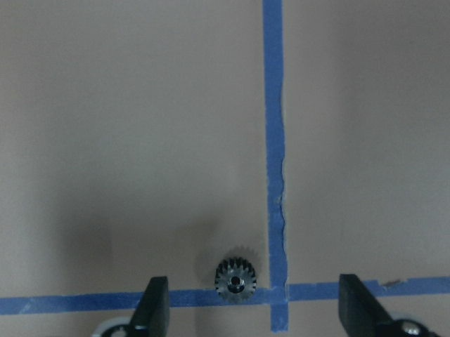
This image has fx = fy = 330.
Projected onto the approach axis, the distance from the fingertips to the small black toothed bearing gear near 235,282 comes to 0.010 meters.
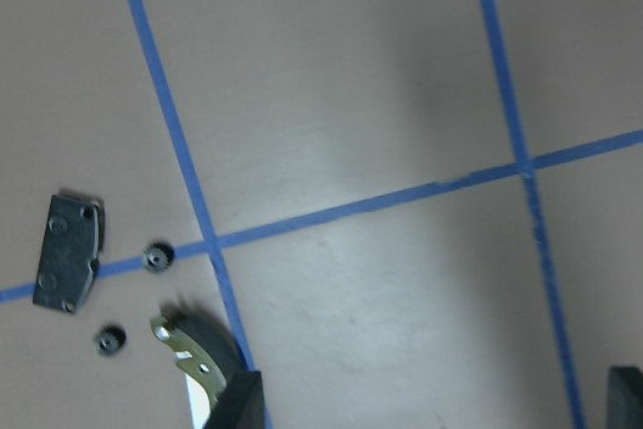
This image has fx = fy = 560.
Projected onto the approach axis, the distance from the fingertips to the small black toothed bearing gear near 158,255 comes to 0.258 meters.
